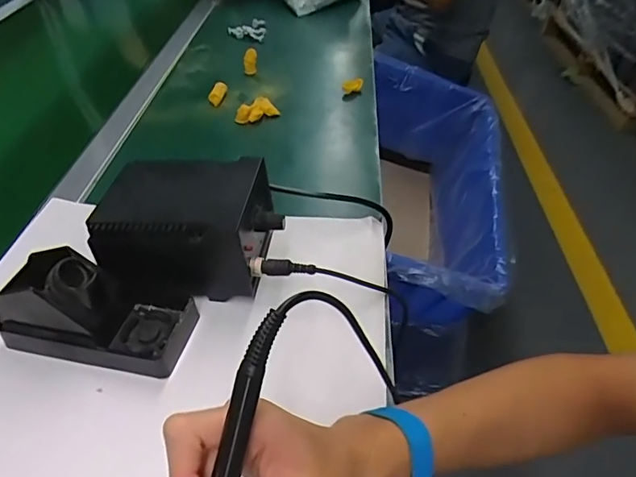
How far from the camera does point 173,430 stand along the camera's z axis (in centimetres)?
23.5

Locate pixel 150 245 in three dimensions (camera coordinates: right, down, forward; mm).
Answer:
(-144, 6, 423)

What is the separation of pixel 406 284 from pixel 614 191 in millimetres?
1030

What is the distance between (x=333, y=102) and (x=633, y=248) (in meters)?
1.159

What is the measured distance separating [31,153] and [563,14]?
73.01 inches

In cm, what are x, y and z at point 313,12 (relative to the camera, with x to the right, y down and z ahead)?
(-1.1, -46.6, 102.0)

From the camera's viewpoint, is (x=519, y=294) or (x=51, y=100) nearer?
(x=51, y=100)

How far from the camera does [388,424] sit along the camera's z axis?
0.324 m

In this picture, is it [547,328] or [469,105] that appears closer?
[469,105]

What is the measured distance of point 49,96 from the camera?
135.2 cm

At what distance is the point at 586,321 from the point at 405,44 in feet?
3.742

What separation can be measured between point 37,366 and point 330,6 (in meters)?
0.900

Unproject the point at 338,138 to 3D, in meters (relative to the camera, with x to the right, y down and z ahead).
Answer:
(0.028, -0.139, 0.689)

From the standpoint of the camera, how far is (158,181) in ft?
1.574

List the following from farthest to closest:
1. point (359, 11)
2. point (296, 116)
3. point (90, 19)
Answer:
point (90, 19)
point (359, 11)
point (296, 116)

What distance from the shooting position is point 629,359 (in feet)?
1.272

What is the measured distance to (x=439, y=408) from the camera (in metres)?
0.348

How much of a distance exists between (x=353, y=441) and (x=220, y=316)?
0.196m

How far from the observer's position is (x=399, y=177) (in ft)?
4.431

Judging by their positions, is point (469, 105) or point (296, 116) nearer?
point (296, 116)

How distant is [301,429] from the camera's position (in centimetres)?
26.7

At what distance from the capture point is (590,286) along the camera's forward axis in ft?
4.714

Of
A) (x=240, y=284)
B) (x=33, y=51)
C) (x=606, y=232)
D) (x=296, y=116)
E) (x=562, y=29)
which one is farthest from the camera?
(x=562, y=29)
